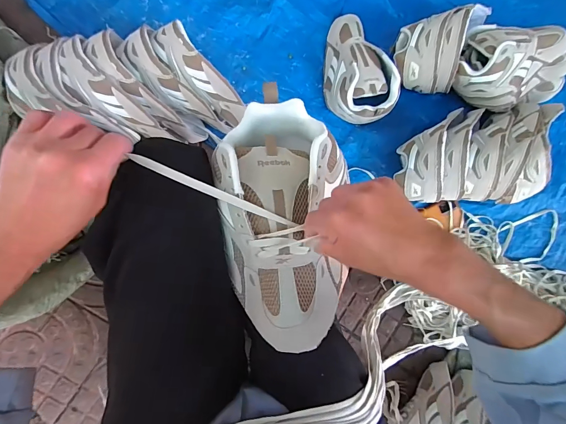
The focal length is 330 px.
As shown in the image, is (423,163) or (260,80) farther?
(260,80)

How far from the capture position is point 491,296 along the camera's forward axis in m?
0.236

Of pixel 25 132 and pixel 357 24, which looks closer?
pixel 25 132

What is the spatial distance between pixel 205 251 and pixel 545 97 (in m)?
0.870

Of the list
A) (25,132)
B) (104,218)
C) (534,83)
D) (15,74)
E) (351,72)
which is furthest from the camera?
(534,83)

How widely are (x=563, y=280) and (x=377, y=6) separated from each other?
2.500 ft

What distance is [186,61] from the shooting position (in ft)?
1.861

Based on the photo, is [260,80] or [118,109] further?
[260,80]

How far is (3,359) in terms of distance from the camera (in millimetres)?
628

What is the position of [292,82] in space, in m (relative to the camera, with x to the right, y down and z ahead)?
(0.020, -0.289, 0.743)

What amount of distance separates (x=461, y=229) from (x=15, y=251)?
79.4 cm

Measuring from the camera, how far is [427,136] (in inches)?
26.30

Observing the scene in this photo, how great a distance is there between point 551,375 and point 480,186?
49.1cm

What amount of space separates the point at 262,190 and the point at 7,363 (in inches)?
25.92

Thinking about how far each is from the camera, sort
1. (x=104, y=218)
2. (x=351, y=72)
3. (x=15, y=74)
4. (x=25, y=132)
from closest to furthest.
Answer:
(x=25, y=132) < (x=104, y=218) < (x=15, y=74) < (x=351, y=72)

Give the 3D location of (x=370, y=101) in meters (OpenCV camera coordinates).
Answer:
(0.185, -0.234, 0.706)

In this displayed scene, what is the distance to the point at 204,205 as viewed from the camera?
32.1cm

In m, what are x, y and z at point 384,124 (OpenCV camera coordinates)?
(0.229, -0.199, 0.756)

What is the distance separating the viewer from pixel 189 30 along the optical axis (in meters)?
0.711

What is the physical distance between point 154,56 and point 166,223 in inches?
14.76

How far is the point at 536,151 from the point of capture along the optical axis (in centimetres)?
62.8

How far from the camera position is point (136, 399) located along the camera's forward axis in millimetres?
327

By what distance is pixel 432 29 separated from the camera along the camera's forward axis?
0.649m
